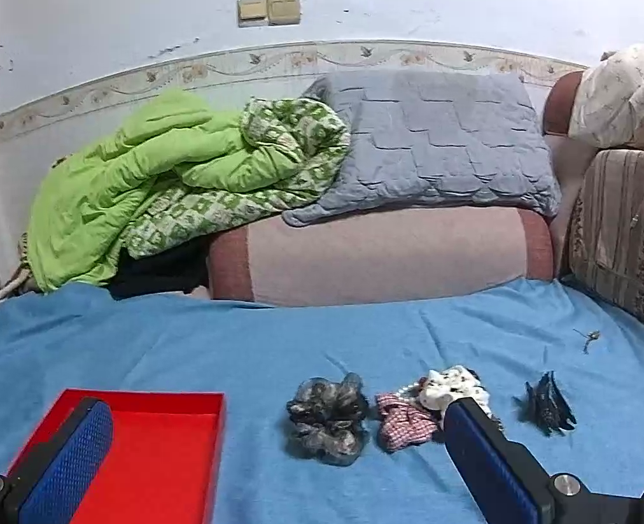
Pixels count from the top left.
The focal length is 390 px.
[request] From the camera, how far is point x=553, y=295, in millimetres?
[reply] Estimated at 751 millimetres.
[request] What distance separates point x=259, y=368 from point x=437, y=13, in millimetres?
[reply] Close to 1036 millimetres.
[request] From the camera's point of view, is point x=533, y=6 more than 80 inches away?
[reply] No.
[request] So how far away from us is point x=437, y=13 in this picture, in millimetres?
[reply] It's about 921 millimetres away.
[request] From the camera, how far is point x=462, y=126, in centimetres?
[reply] Looks like 84.0 centimetres.
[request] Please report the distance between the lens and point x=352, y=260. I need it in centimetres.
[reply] I'd say 80.3 centimetres.
